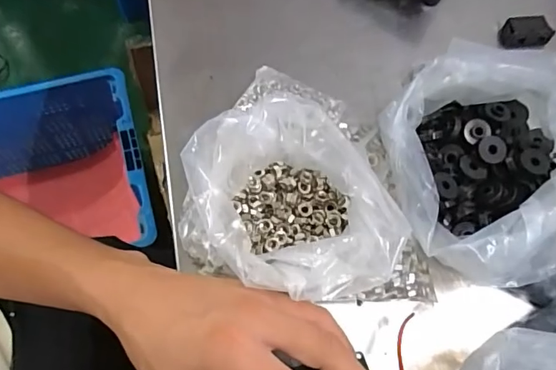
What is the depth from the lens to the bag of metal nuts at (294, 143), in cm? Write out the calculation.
Edges: (179, 228), (411, 228)
True size across the view ≈ 14.9 cm
Size in pixels = 411 − 179 = 232 px
Focal length ≈ 460 px
Distance from the camera = focal length × true size / size in pixels = 460 × 14.9 / 232 = 29.5 cm
